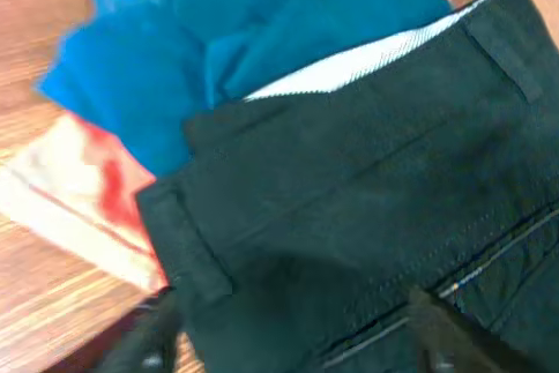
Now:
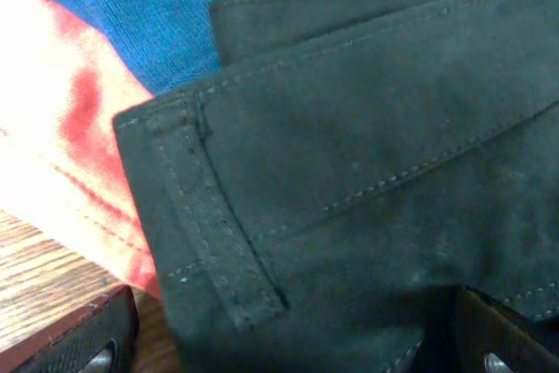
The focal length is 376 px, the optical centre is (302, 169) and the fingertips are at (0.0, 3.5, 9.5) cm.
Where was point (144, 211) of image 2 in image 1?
[156, 244]
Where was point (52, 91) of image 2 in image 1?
[91, 179]
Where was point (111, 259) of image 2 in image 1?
[136, 276]
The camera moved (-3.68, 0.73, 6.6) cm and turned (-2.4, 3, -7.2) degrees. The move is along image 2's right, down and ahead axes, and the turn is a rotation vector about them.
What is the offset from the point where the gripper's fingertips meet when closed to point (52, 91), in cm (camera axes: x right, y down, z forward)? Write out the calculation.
Same point in image 1: (91, 179)
Lens distortion: small
Corrected for the turn = (91, 179) rotated by (2.4, -3, 7.2) degrees = (65, 135)
Disparity in y = 135 - 91 = 44 px
Pixels from centre = 135 - 169 = -34 px
Depth = (focal length · move down - pixels from centre · move ahead) / disparity = (376 · 0.73 - (-34) · 6.6) / 44 = (274.48 - (-224.4)) / 44 = 498.88 / 44 = 11.3 cm
Right of the camera = (x - centre x) · depth / focal length = (52 - 302) · 11.3 / 376 = -7.5 cm
Down from the camera = (y - centre y) · depth / focal length = (91 - 169) · 11.3 / 376 = -2.3 cm
From the fingertips = (right, down, depth) - fingertips = (-7.5, -2.3, 11.3) - (0.0, 3.5, 9.5) = (-7.5, -5.8, 1.8) cm
Would the fingertips close on that exact spot? no
